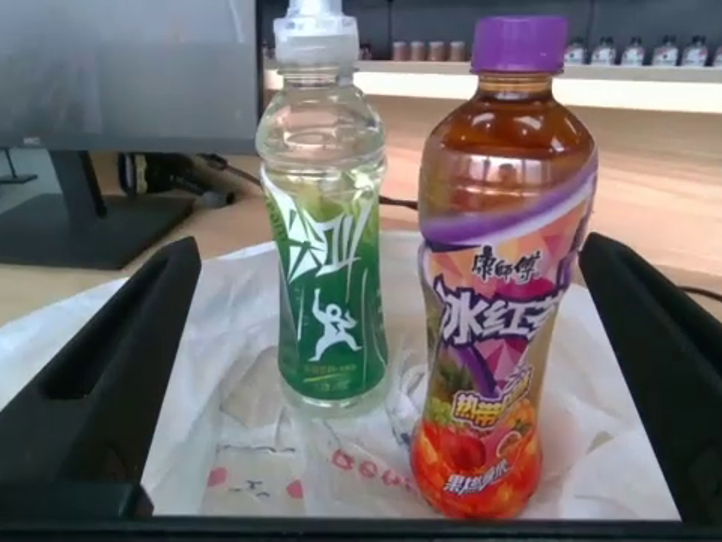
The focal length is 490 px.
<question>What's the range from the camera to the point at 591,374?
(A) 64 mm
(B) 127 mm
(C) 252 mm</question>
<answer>(C) 252 mm</answer>
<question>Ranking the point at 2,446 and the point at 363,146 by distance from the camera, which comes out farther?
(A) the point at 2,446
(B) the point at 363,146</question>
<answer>(B) the point at 363,146</answer>
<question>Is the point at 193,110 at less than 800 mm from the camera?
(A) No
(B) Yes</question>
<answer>(B) Yes</answer>
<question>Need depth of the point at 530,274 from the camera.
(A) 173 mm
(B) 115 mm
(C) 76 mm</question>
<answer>(A) 173 mm</answer>
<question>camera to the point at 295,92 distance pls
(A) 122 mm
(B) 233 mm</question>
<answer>(B) 233 mm</answer>
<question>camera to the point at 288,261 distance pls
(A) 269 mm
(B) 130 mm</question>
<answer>(A) 269 mm</answer>
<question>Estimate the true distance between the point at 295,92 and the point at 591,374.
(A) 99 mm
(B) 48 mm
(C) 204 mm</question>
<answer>(C) 204 mm</answer>
